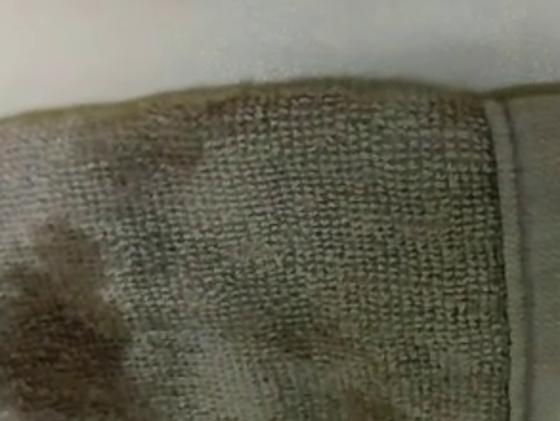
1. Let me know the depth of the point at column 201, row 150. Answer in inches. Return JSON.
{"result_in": 4.4}
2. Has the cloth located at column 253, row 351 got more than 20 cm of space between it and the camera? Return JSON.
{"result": false}
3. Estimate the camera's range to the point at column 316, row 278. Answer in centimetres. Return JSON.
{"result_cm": 11.6}
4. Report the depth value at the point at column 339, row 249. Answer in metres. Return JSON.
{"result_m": 0.113}
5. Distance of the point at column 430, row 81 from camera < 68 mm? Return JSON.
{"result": false}
